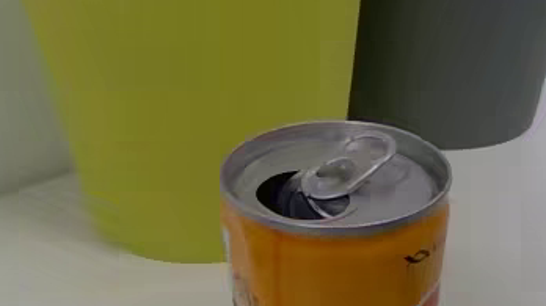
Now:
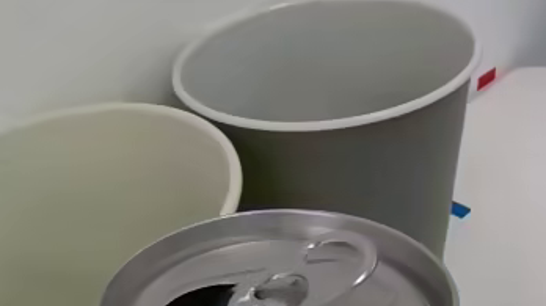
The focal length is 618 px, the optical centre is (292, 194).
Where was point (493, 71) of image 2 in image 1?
out of view
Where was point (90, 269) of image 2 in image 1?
out of view
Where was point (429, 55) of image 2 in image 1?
out of view
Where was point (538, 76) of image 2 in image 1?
out of view
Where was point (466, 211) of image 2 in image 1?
out of view
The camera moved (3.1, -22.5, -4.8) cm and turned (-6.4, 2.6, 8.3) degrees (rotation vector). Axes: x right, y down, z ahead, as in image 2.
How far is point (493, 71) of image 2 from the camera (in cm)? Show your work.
Same point in image 1: out of view, so can't triangulate
Estimated depth ≈ 78.0 cm
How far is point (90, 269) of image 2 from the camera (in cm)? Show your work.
Same point in image 1: out of view, so can't triangulate
Estimated depth ≈ 43.4 cm
